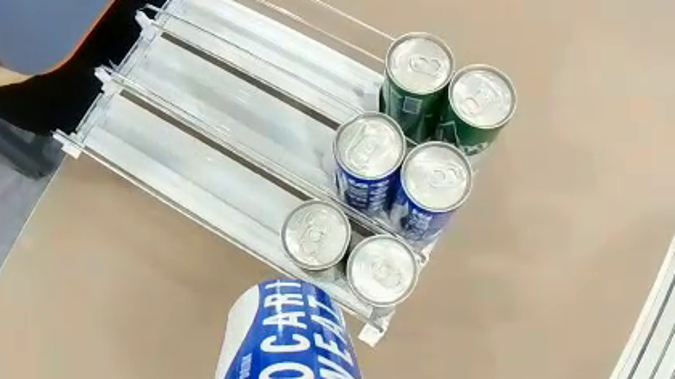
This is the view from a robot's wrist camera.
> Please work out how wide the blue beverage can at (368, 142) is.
4.6 cm
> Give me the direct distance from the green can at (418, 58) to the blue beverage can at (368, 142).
7.8 cm
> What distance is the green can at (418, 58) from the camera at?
41.2 cm
